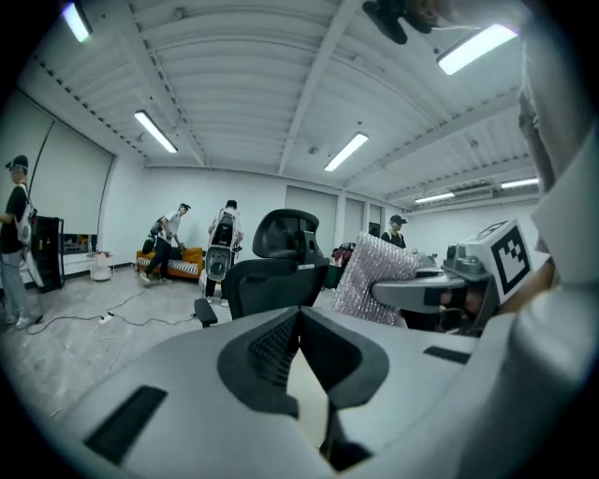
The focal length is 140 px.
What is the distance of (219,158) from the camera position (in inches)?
113.23

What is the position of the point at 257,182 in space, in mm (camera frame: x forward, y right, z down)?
(3384, -1017, -1425)

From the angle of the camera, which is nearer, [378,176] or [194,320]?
[194,320]

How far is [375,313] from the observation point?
0.136 meters

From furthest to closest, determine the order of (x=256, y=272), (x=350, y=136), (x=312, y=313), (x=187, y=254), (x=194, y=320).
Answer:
(x=187, y=254) > (x=350, y=136) > (x=194, y=320) > (x=256, y=272) > (x=312, y=313)

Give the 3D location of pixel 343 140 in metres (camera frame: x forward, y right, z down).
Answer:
(2.097, 0.784, -1.702)

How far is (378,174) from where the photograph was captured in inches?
116.75

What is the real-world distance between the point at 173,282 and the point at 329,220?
13.432 feet

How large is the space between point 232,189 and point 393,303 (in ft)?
12.320

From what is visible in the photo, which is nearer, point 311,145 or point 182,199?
point 311,145

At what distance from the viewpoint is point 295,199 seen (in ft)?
12.094

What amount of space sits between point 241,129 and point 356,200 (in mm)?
3591

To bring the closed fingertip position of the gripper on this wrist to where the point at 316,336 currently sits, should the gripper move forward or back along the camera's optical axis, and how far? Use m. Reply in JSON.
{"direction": "back", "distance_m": 0.028}

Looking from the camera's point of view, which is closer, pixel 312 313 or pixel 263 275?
pixel 312 313

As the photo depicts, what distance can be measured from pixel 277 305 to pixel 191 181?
12.773 feet

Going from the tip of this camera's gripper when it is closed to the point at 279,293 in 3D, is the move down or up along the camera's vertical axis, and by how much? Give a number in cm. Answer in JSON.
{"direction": "down", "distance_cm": 15.0}

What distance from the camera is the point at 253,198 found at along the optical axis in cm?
336.5

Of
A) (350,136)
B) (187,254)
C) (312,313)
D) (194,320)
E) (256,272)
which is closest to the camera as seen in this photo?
(312,313)

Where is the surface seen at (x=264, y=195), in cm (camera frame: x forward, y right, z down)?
(344.3, -84.7, -111.1)

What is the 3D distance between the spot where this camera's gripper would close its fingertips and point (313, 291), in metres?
0.604

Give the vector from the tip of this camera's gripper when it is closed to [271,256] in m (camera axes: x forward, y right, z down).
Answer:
(0.345, -0.093, 0.006)

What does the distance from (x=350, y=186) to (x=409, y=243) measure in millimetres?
3140

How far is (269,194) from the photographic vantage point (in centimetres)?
347.4

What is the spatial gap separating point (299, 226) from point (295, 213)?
0.176 ft

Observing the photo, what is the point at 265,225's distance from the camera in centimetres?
48.6

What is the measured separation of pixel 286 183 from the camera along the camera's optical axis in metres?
3.588

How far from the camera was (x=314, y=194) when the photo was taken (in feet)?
12.522
